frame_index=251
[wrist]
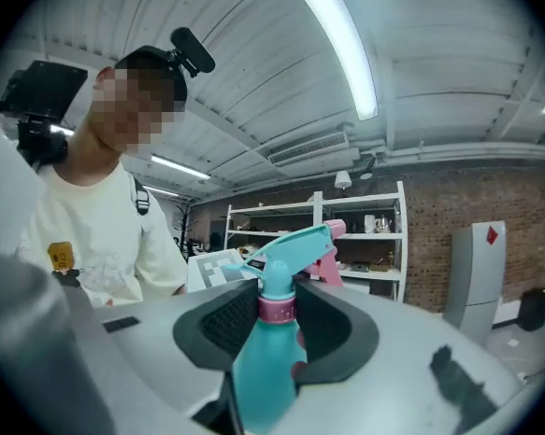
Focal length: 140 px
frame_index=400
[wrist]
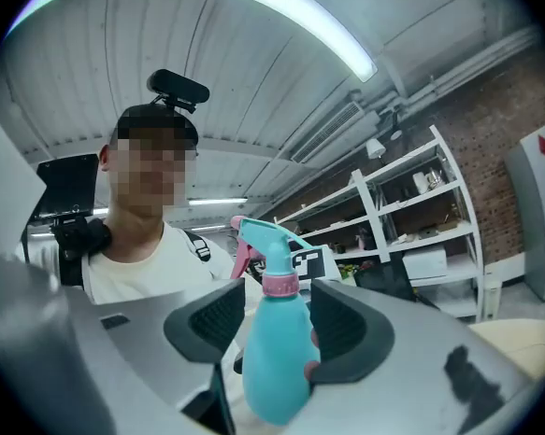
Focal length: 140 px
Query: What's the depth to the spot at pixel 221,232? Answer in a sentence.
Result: In this image, the depth of the spot at pixel 221,232 is roughly 5.2 m.
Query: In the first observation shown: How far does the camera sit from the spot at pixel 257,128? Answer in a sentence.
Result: Along the camera's viewing axis, the spot at pixel 257,128 is 1.9 m out.
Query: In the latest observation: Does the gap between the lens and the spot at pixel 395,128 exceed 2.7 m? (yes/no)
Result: No
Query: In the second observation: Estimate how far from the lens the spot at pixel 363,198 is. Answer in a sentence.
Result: The range from the camera to the spot at pixel 363,198 is 1.5 m.
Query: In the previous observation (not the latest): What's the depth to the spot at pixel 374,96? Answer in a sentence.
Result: The spot at pixel 374,96 has a depth from the camera of 0.8 m.
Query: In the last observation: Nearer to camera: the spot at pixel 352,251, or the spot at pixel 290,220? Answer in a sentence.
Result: The spot at pixel 352,251 and the spot at pixel 290,220 differ in depth, and the closer of them is the spot at pixel 352,251.
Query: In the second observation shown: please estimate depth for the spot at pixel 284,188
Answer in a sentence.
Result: The estimated depth of the spot at pixel 284,188 from the camera is 4.0 m.
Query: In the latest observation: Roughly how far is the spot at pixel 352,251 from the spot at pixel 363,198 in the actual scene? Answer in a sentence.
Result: The distance of the spot at pixel 352,251 from the spot at pixel 363,198 is about 0.9 m.
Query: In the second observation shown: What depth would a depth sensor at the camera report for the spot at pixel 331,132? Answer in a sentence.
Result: From the lens, the spot at pixel 331,132 is about 1.7 m away.
